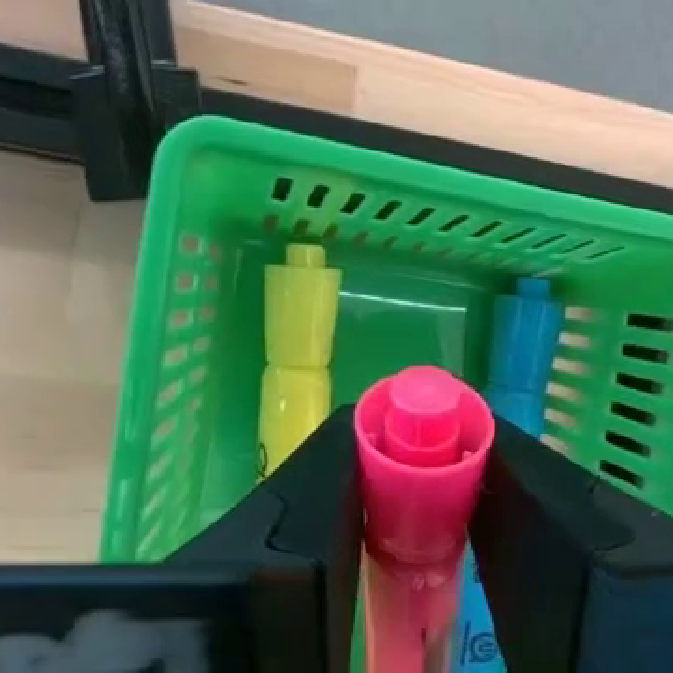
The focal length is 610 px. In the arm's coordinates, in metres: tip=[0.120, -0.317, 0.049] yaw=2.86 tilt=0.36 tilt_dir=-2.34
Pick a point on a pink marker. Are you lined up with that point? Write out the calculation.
Pink marker: at (423, 468)
Going straight down, the gripper lands at: (365, 391)
Error right in the image ≈ -0.006 m, ignoring height (the point only appears right of the landing spot because of the viewpoint)
Error up in the image ≈ 0.000 m
Image right, in the arm's axes = (cos(yaw), sin(yaw)) = (cos(2.86), sin(2.86)) = (-0.961, 0.278)
Image up, in the arm's axes = (-sin(yaw), cos(yaw)) = (-0.278, -0.961)
Move = error right × image right + error up × image up = -0.006 × (-0.961, 0.278) + 0.000 × (-0.278, -0.961) = (0.006, -0.002) m
Target = tip + move = (0.120, -0.317) + (0.006, -0.002) = (0.126, -0.319) m
Length of the move = √(0.006² + (-0.002)²) = 0.006 m
Lined up (within 0.02 m)? 0.006 < 0.02, so yes
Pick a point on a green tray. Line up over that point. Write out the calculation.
Green tray: at (204, 187)
Going straight down, the gripper lands at: (365, 391)
Error right in the image ≈ -0.039 m
Error up in the image ≈ 0.045 m
Image right, in the arm's axes = (cos(yaw), sin(yaw)) = (cos(2.86), sin(2.86)) = (-0.961, 0.278)
Image up, in the arm's axes = (-sin(yaw), cos(yaw)) = (-0.278, -0.961)
Move = error right × image right + error up × image up = -0.039 × (-0.961, 0.278) + 0.045 × (-0.278, -0.961) = (0.025, -0.054) m
Target = tip + move = (0.120, -0.317) + (0.025, -0.054) = (0.145, -0.371) m
Length of the move = √(0.025² + (-0.054)²) = 0.060 m
Lined up already (within 0.02 m)? 0.060 ≥ 0.02, so no
